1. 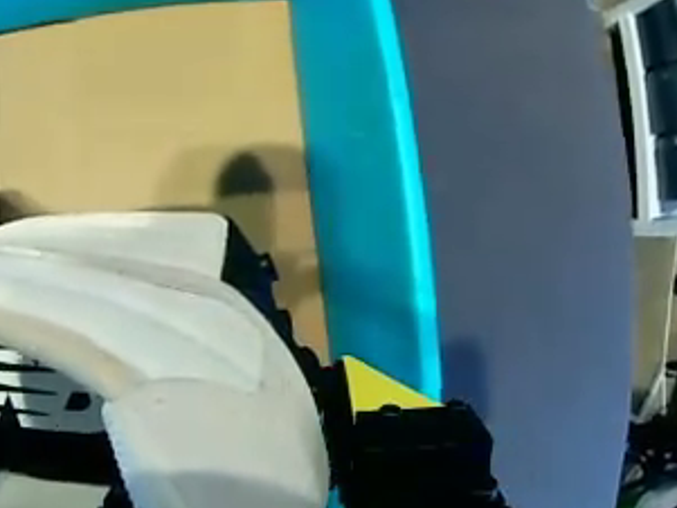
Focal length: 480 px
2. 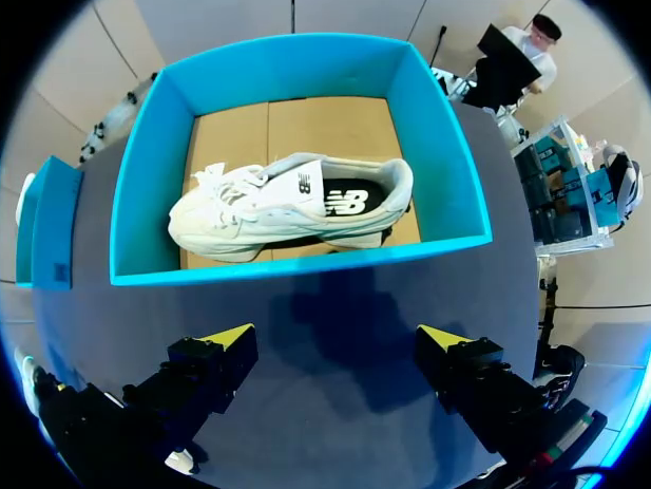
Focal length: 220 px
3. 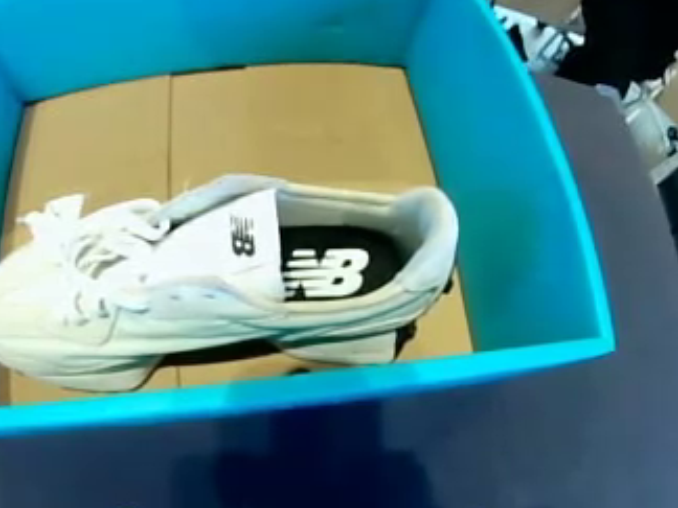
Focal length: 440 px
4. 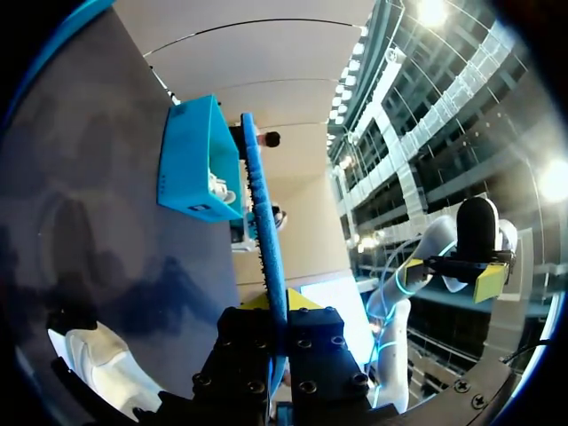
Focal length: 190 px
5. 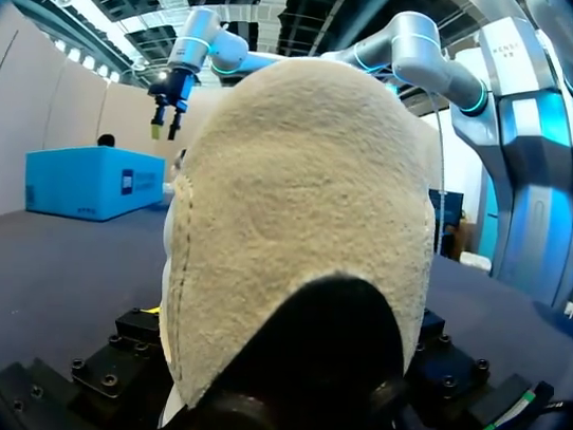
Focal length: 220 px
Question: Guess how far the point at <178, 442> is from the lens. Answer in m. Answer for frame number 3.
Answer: Approximately 0.253 m

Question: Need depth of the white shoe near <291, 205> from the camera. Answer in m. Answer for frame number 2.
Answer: Approximately 0.174 m

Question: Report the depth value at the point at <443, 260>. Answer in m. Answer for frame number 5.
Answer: Approximately 0.325 m

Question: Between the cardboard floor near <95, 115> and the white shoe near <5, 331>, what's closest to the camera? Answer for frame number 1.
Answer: The white shoe

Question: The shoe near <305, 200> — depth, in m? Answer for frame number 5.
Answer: Approximately 0.042 m

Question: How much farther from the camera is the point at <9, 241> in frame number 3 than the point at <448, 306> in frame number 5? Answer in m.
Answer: 0.107 m

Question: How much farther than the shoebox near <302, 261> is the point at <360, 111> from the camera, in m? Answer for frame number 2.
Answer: Approximately 0.175 m

